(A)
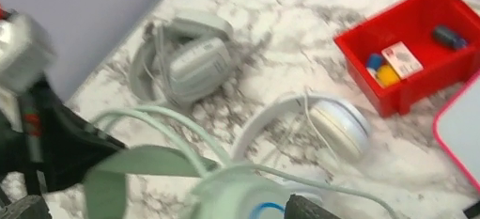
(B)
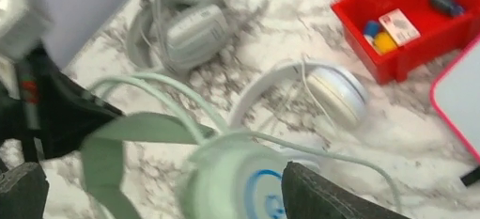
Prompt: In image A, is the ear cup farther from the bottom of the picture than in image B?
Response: no

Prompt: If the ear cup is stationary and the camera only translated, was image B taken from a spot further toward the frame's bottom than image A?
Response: yes

